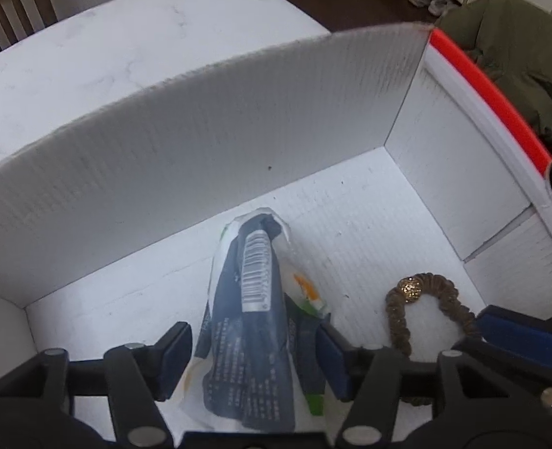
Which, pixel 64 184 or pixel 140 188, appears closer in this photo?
pixel 64 184

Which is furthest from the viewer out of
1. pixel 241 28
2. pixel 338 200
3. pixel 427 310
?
pixel 241 28

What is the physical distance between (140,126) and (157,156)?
0.070 feet

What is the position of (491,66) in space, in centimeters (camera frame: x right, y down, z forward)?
(34.3, -25.4, 46.8)

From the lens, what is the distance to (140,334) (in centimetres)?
19.1

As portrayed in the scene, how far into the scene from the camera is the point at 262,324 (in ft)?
0.41

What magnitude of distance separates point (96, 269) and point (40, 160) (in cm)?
9.8

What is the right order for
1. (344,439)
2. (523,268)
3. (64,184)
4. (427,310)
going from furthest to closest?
1. (427,310)
2. (523,268)
3. (64,184)
4. (344,439)

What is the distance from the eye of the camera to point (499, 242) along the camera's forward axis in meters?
0.18

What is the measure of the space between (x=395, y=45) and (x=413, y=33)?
0.01 meters

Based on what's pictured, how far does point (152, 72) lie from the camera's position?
0.28 meters

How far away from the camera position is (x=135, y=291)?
0.20m

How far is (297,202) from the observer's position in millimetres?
232

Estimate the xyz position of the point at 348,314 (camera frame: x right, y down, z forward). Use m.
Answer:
(0.042, 0.051, 0.203)

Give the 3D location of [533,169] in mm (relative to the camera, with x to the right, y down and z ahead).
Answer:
(120, -27, 139)

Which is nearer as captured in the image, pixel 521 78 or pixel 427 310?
pixel 427 310

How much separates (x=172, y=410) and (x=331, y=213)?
15.1 centimetres

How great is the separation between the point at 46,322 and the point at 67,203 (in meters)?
0.09

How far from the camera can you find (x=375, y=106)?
20.7 cm

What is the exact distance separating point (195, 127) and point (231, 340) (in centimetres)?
9.2

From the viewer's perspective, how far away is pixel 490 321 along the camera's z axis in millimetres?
125

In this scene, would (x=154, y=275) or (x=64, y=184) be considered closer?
(x=64, y=184)

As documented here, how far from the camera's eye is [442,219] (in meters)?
0.23
